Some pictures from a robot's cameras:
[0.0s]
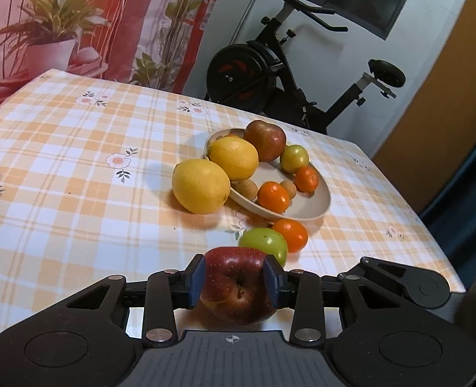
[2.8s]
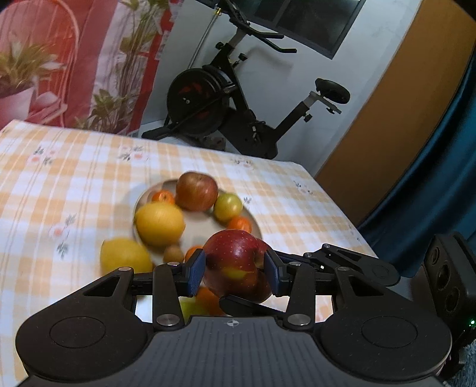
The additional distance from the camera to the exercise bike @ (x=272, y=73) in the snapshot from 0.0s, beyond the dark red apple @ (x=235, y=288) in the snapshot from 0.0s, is 114.2 cm.
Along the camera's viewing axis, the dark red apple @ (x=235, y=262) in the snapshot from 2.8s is 14.2 cm out.
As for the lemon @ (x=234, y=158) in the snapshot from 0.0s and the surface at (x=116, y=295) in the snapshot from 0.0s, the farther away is the lemon @ (x=234, y=158) in the snapshot from 0.0s.
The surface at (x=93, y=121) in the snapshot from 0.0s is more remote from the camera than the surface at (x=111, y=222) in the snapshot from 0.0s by 10.0 cm.
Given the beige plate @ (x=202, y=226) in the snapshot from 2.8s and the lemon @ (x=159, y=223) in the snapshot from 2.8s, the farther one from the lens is the beige plate.
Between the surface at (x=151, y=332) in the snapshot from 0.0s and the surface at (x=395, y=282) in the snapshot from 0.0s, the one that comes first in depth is the surface at (x=151, y=332) in the snapshot from 0.0s.
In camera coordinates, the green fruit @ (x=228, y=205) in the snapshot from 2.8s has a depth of 34.5 cm.
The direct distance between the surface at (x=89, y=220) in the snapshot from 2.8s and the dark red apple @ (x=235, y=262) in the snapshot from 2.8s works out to 23.2 cm.
